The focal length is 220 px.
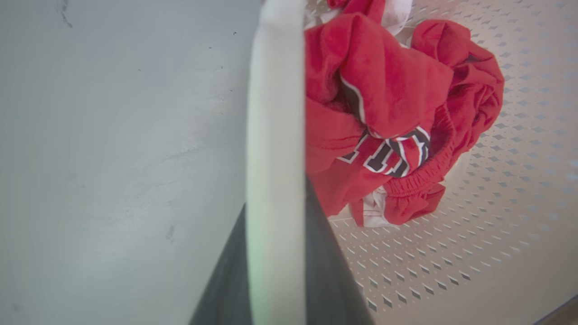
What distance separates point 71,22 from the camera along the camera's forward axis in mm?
199

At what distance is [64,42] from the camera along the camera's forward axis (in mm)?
199
